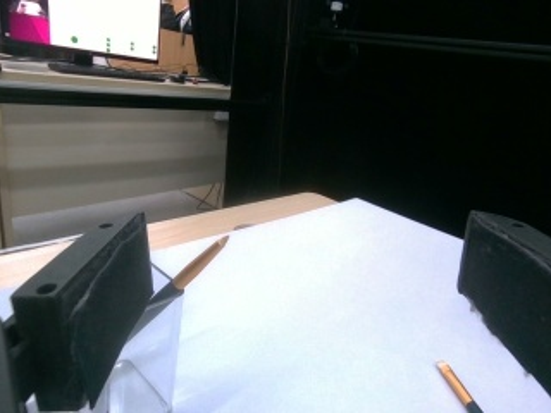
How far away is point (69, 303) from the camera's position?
0.062 metres

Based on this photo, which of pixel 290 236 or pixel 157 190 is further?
pixel 157 190

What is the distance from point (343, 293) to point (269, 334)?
11.0 cm

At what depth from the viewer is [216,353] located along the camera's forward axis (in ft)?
0.907

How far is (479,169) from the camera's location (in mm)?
1166

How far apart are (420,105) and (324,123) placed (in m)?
0.420

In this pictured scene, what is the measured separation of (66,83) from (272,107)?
0.760 meters

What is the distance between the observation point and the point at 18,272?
34.2 centimetres

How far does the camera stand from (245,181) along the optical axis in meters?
1.599

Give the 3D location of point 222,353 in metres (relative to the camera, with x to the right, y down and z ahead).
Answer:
(-0.039, 0.110, 0.278)

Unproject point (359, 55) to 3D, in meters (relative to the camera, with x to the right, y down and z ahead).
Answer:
(0.318, -0.576, 1.428)

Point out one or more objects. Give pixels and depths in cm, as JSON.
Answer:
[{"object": "box wall", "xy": [154, 343], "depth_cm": 19.4}]

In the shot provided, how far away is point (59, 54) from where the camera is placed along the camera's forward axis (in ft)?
5.155

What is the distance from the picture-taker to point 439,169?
1.253m

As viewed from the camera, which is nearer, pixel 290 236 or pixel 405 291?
pixel 405 291

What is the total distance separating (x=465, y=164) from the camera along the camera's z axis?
1.191 meters

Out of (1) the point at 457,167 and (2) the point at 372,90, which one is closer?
(1) the point at 457,167

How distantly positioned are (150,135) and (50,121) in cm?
41.4
